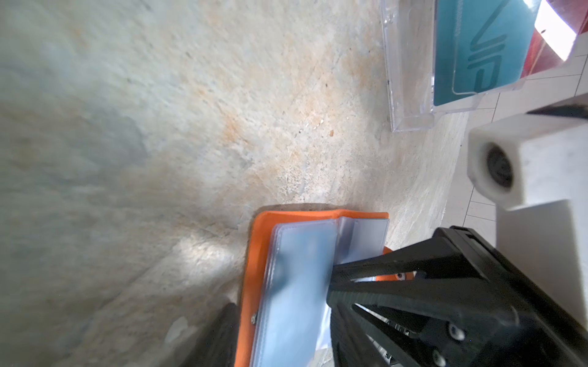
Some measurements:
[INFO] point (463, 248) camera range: 12.5 centimeters
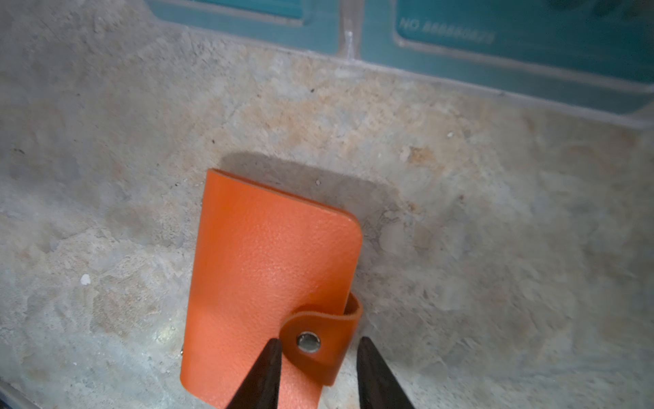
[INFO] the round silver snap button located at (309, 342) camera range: 9.3 centimeters
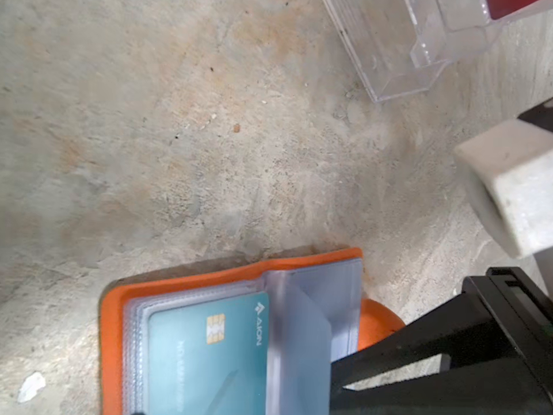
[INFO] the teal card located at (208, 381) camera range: 15.5 centimeters
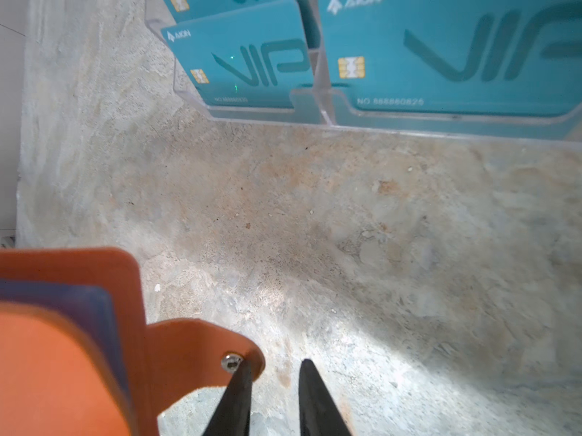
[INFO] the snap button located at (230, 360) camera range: 8.5 centimeters
